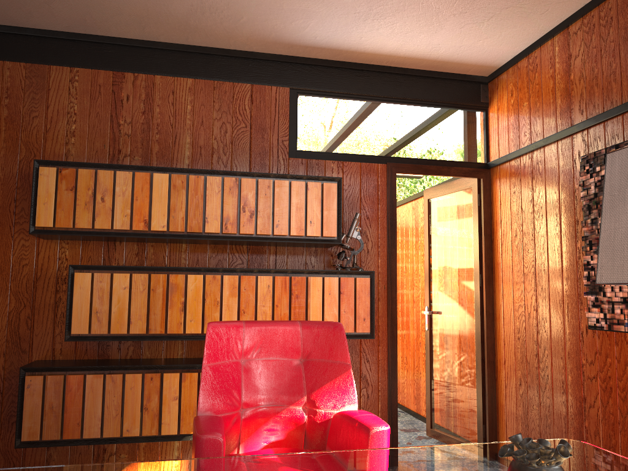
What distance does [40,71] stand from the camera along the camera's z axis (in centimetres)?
315

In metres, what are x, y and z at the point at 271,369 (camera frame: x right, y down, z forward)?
(-0.17, 0.55, 2.22)

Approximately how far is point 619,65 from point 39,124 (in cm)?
309

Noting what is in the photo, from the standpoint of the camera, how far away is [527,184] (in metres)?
3.30

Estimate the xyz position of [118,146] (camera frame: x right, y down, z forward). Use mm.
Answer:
(-1149, -525, 3201)

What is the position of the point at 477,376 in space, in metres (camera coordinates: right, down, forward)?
(1.10, 0.95, 3.66)

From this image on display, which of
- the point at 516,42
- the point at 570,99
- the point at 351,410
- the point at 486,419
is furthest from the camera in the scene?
the point at 486,419

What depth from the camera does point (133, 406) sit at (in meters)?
2.78

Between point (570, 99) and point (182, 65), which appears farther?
point (182, 65)

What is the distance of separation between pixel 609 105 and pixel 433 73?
1289 millimetres

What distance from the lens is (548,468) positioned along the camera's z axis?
36.5 inches

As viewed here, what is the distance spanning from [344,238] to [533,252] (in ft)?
3.68

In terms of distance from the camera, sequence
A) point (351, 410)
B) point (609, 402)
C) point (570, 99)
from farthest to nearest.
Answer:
point (570, 99)
point (609, 402)
point (351, 410)

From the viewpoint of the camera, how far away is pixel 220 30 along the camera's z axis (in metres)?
3.14

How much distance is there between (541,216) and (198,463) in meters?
2.49

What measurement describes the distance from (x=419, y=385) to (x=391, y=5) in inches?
125

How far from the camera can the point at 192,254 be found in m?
3.23

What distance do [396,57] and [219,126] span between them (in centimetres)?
121

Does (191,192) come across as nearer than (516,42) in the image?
Yes

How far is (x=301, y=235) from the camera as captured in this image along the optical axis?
308cm

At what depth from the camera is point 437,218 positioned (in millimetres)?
4188

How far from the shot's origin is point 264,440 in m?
2.19

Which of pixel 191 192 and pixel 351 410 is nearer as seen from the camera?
pixel 351 410
